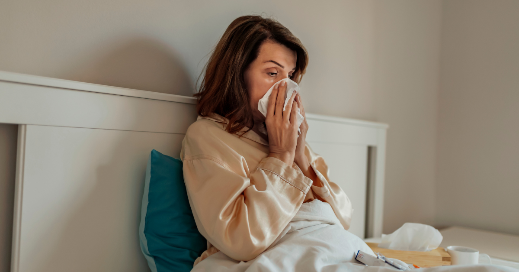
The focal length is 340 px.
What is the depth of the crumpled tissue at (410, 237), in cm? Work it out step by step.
Opposite edges: (382, 234), (442, 238)
Physical span ≈ 23.3 cm
Apparent span = √((442 − 382)² + (238 − 234)²) = 60 px
Depth = focal length × physical span / apparent span = 340 × 23.3 / 60 = 132.0 cm
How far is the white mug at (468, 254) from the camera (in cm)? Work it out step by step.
Opposite edges: (445, 249), (491, 262)
Physical span ≈ 15.3 cm
Apparent span = √((491 − 445)² + (262 − 249)²) = 48 px
Depth = focal length × physical span / apparent span = 340 × 15.3 / 48 = 108.4 cm
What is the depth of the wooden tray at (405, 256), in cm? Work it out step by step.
Opposite edges: (372, 250), (450, 255)
Physical span ≈ 26.3 cm
Apparent span = √((450 − 372)² + (255 − 250)²) = 78 px
Depth = focal length × physical span / apparent span = 340 × 26.3 / 78 = 114.6 cm
